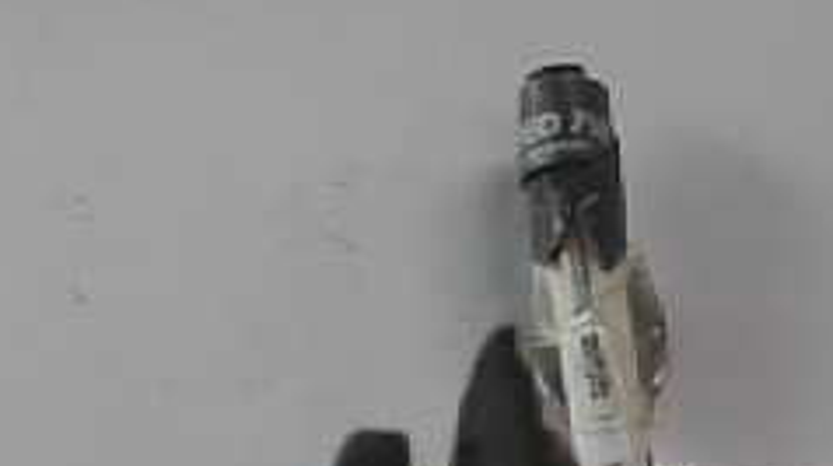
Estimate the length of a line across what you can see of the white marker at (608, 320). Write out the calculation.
Actual size ≈ 2.8 cm
Endpoints: (526, 322), (663, 319)
Apparent size = √((663 − 526)² + (322 − 319)²) = 137 px
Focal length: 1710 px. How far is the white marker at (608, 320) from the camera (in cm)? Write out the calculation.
Distance from the camera = focal length × actual size ÷ apparent size = 1710 × 2.8 ÷ 137 = 34.9 cm
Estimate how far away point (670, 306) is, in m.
0.372
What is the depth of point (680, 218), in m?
0.377
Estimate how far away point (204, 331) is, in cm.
37.0
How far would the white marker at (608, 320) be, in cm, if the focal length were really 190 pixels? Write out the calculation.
Distance from the camera = focal length × actual size ÷ apparent size = 190 × 2.8 ÷ 137 = 3.9 cm
